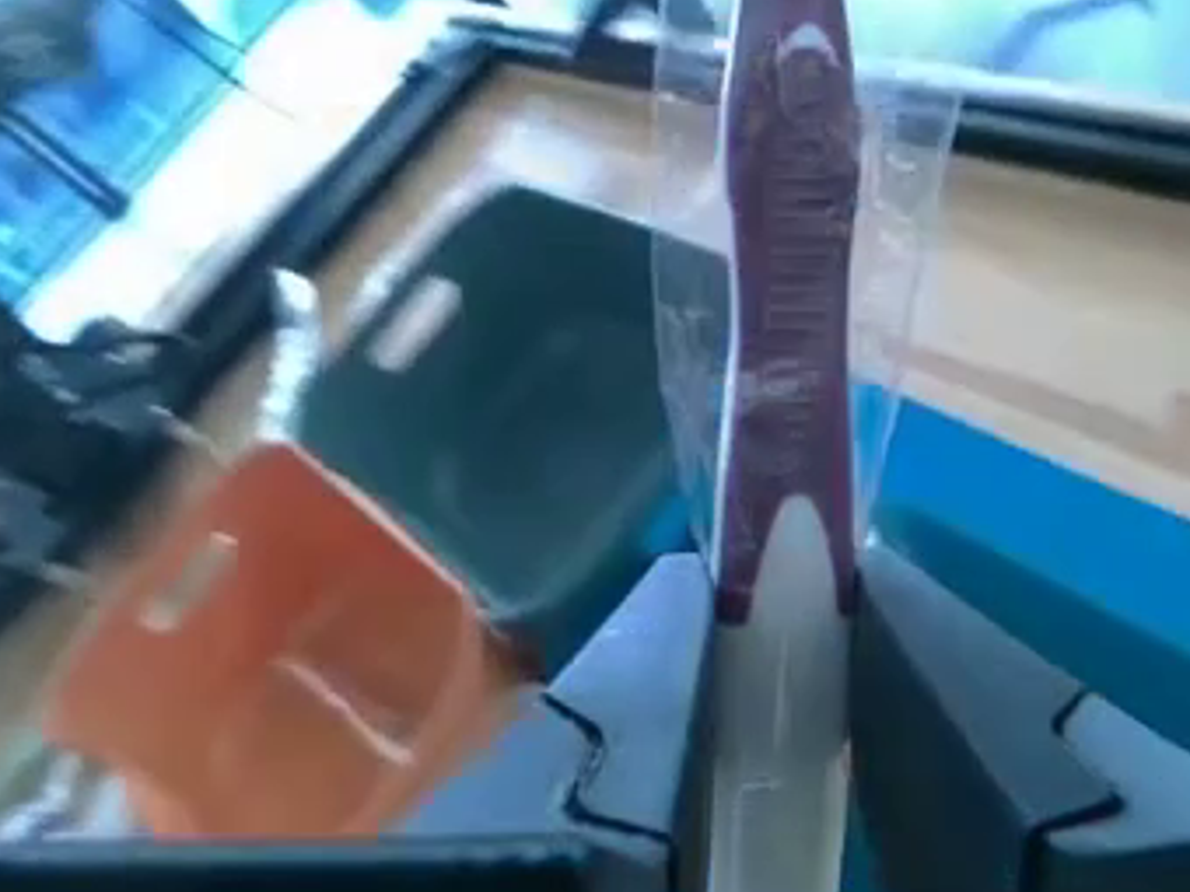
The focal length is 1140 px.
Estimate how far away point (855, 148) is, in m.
0.098
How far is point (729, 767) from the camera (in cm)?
9.8
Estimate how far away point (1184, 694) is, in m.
0.307
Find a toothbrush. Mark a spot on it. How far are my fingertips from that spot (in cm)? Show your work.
Where the fingertips would meet: pixel (791, 594), depth ≈ 10.9 cm
Toothbrush: pixel (785, 543), depth ≈ 9.6 cm
Forward = object depth − fingertip depth = 9.6 − 10.9 = -1.3 cm
Right of the fingertips ≈ -0.2 cm
Down from the fingertips ≈ -0.6 cm
Distance = √(forward² + right² + down²) = √((-1.3)² + (-0.2)² + (-0.6)²) = 1.4 cm
